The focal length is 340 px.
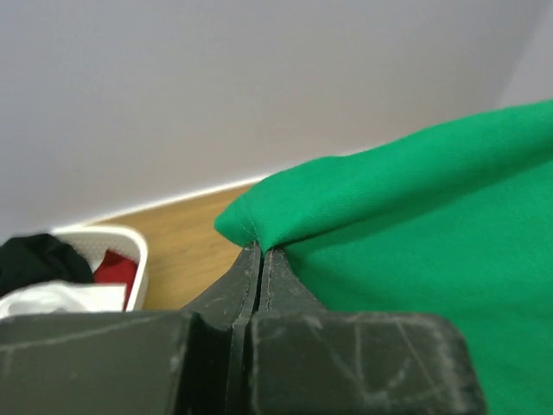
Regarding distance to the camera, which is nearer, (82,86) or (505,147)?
(505,147)

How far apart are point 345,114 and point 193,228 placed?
15.88 inches

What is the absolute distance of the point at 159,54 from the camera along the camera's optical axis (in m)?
0.527

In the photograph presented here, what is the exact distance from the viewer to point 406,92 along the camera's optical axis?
0.743 m

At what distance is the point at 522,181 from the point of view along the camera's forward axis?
178 mm

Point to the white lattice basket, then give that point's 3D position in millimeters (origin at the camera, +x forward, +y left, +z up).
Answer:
(129, 250), at (577, 257, -65)

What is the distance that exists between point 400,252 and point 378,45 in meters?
0.581

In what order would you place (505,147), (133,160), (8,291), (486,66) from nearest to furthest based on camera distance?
(505,147) < (8,291) < (133,160) < (486,66)

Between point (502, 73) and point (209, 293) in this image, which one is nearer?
point (209, 293)

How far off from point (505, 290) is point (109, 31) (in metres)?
0.563

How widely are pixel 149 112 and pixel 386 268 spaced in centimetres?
54.4

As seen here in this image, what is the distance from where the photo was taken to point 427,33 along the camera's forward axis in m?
0.649

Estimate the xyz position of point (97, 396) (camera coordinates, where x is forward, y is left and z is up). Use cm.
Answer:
(2.9, 1.6, -1.6)

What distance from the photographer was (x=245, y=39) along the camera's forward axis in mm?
551

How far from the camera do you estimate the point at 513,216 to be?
0.586 ft

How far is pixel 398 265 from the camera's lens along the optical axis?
17.7cm

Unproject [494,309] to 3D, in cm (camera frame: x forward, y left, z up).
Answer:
(17.7, -11.4, -5.2)

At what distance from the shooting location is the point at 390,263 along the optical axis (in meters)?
0.176
